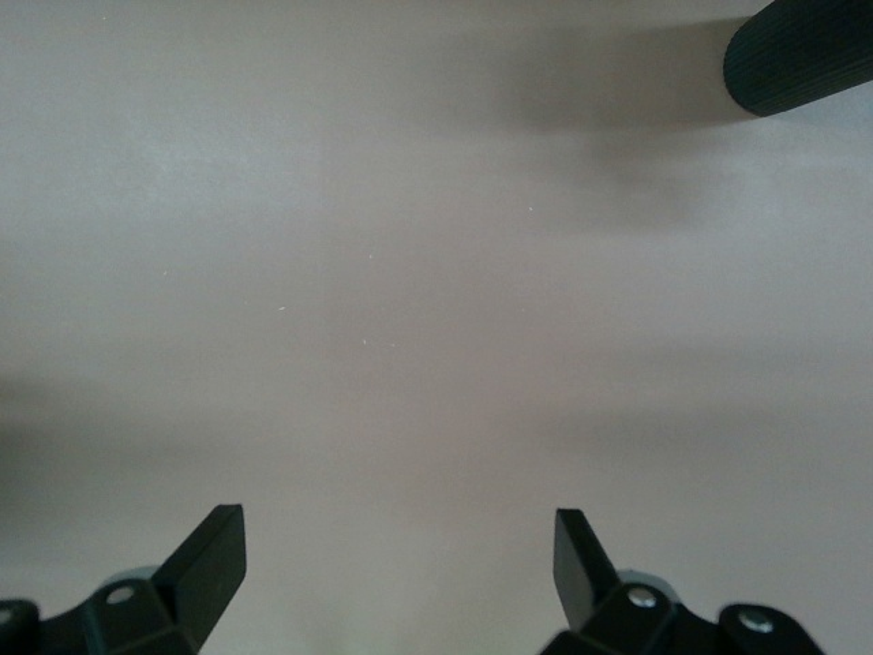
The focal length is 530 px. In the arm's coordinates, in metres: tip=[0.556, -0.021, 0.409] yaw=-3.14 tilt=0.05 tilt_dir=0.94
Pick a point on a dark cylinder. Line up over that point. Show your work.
Dark cylinder: at (805, 51)
Where the gripper would land: (436, 326)
Error right in the image ≈ 0.279 m
Error up in the image ≈ 0.226 m
Image right, in the arm's axes = (cos(yaw), sin(yaw)) = (cos(-3.14), sin(-3.14)) = (-1.000, -0.002)
Image up, in the arm's axes = (-sin(yaw), cos(yaw)) = (0.002, -1.000)
Move = error right * image right + error up * image up = 0.279 * (-1.000, -0.002) + 0.226 * (0.002, -1.000) = (-0.279, -0.227) m
Target = tip + move = (0.556, -0.021) + (-0.279, -0.227) = (0.277, -0.248) m
Length of the move = sqrt((-0.279)^2 + (-0.227)^2) = 0.360 m
Lined up to begin with (within 0.02 m)? 0.360 >= 0.02, so no
